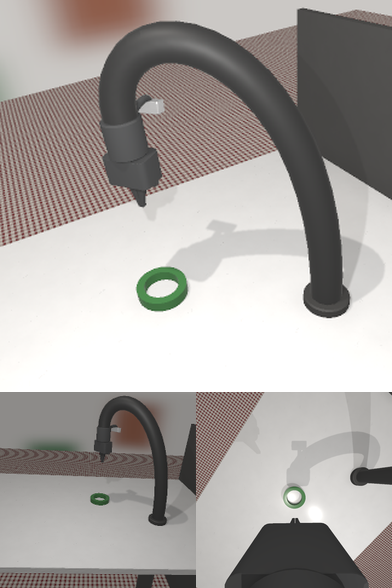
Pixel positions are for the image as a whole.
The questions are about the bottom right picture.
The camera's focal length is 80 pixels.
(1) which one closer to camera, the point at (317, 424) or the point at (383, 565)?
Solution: the point at (317, 424)
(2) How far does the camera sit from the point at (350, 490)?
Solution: approximately 0.391m
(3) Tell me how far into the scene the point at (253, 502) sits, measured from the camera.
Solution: approximately 0.396m
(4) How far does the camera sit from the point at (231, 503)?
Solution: approximately 0.396m
